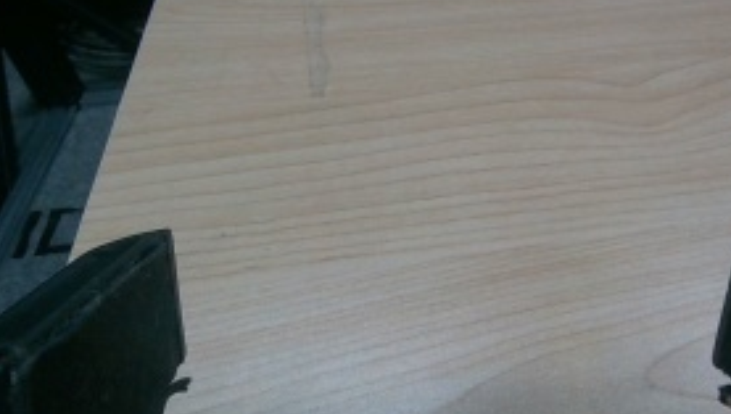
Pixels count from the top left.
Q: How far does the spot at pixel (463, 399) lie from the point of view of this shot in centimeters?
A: ~13.6 cm
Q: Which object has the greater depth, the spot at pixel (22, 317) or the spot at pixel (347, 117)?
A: the spot at pixel (347, 117)
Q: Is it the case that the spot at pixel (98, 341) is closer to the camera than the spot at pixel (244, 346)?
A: yes
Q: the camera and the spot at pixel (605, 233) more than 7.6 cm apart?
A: yes
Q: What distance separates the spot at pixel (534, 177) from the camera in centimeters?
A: ~18.8 cm
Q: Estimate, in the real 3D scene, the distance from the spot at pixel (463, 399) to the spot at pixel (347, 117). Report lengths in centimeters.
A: ~12.2 cm
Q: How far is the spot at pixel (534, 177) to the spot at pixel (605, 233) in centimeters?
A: ~3.1 cm
